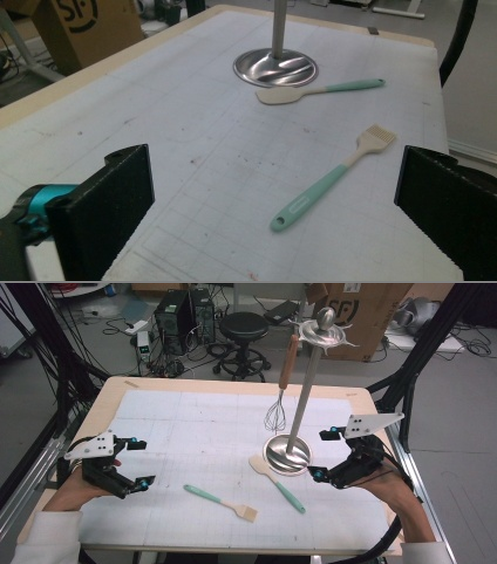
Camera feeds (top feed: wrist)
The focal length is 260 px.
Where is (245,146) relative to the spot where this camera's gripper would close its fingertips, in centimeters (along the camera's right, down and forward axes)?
(-1.3, 0.1, 18.8)

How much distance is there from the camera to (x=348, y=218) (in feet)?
0.768

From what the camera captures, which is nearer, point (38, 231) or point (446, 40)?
point (38, 231)

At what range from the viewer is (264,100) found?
36.8 centimetres

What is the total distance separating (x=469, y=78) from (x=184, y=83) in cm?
205.4

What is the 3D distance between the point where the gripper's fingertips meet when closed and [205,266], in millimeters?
135

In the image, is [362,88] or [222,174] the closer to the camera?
[222,174]

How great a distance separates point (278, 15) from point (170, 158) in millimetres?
266

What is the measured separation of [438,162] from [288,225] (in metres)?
0.172

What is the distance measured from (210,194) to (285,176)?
80 mm

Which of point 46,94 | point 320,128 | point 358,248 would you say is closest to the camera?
point 358,248

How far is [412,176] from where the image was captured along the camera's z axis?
0.250ft

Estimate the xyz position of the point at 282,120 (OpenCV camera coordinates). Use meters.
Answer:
(0.044, -0.027, 0.339)

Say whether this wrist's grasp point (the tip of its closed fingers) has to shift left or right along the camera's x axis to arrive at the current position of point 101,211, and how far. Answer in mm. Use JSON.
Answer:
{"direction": "left", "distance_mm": 47}

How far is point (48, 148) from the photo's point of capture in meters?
0.294

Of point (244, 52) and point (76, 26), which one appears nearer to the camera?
point (244, 52)

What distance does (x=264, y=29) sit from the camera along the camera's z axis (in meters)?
0.580

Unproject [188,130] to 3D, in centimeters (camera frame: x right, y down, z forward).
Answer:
(-7.6, -1.2, 32.0)

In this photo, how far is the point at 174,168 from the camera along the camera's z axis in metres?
0.275

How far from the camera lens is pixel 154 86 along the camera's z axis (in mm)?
396

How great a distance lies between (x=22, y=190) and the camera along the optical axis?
0.824 feet

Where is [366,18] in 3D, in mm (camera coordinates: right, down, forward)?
(1159, -1203, 2491)

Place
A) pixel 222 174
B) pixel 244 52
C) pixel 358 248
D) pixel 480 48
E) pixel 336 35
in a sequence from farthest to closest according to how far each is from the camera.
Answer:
pixel 480 48 > pixel 336 35 > pixel 244 52 > pixel 222 174 > pixel 358 248

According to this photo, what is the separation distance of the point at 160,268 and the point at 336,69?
40.0 centimetres

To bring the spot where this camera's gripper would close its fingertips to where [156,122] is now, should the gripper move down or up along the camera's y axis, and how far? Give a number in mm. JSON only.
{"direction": "up", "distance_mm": 30}

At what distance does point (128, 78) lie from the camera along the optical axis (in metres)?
0.411

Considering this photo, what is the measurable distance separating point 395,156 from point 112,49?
177.3 cm
